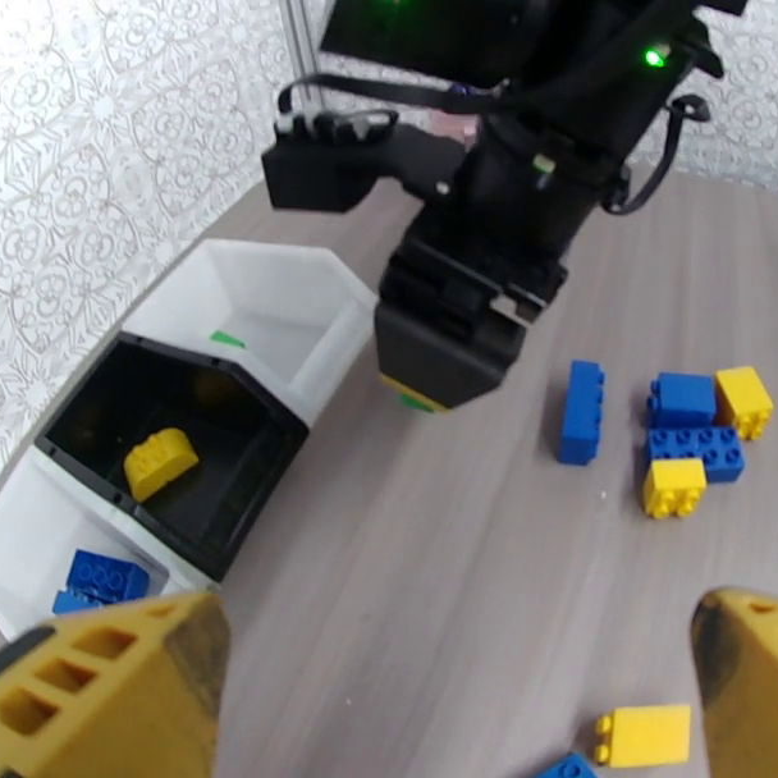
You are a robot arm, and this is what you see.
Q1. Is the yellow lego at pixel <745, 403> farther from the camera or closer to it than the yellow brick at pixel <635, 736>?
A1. farther

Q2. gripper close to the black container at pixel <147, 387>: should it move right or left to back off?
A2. right

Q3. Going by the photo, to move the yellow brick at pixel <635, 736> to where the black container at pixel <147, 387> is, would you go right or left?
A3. left

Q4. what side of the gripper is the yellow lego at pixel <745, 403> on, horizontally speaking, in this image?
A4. right

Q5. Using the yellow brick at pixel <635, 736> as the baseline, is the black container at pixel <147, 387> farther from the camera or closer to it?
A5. farther

